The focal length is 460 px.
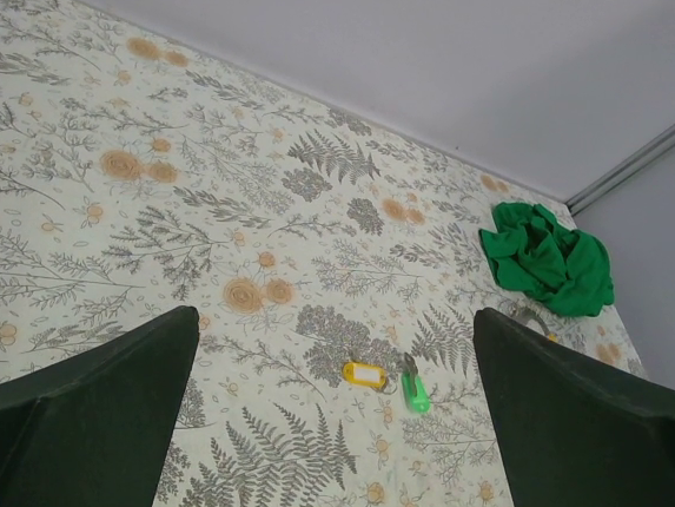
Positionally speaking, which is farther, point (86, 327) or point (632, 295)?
point (632, 295)

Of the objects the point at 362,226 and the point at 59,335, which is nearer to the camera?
the point at 59,335

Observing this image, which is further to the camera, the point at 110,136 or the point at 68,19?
the point at 68,19

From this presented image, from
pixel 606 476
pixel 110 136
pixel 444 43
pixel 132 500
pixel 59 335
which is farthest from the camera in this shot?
pixel 444 43

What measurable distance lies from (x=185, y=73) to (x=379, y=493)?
1.755 feet

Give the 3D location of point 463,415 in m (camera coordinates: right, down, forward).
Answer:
(0.142, 0.182, 0.510)

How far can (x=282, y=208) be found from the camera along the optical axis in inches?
21.41

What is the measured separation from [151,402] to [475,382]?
498 millimetres

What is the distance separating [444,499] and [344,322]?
0.200 metres

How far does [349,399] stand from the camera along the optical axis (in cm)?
44.8

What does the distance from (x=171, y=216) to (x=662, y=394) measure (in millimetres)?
446

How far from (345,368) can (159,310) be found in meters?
0.187

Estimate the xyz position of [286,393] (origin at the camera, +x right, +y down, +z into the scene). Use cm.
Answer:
(-4.6, 12.8, 41.9)

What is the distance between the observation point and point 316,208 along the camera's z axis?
57.4 centimetres

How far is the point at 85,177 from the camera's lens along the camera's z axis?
435mm

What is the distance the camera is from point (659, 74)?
76.1 centimetres

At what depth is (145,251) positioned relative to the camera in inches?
16.70

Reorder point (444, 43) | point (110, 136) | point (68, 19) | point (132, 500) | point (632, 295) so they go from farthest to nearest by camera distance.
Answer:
point (632, 295) > point (444, 43) > point (68, 19) > point (110, 136) > point (132, 500)

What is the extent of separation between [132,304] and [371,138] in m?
0.466

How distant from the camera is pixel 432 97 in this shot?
756 mm

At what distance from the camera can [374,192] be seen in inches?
25.74

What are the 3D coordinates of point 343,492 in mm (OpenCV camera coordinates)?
(5, 207, 394)

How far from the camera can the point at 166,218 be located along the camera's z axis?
455 mm
